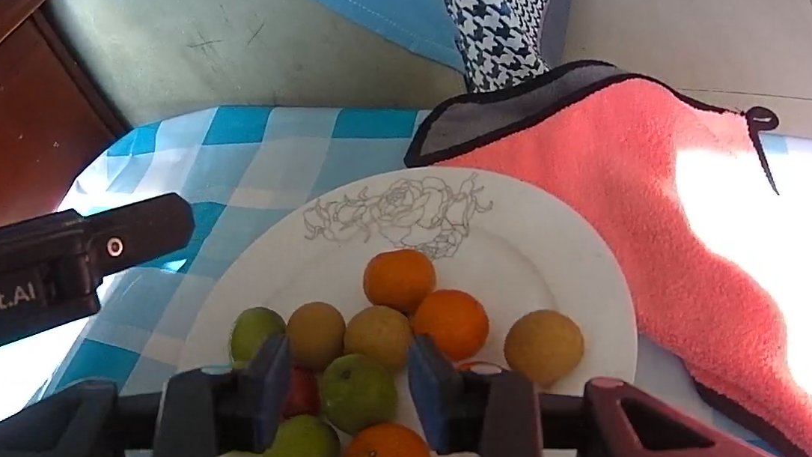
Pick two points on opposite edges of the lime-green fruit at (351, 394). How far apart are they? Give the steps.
Actual size ~ 2.9 cm
Endpoints: (322, 404), (394, 380)
Size in pixels = sqrt((394 - 322)**2 + (404 - 380)**2) = 76 px
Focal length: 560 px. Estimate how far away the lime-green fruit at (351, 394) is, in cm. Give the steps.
Depth = focal length * actual size / size in pixels = 560 * 2.9 / 76 = 21.4 cm
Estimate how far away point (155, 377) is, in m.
0.277
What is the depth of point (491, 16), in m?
0.403
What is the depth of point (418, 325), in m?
0.214
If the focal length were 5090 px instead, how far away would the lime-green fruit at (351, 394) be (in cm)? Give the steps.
Depth = focal length * actual size / size in pixels = 5090 * 2.9 / 76 = 194.2 cm
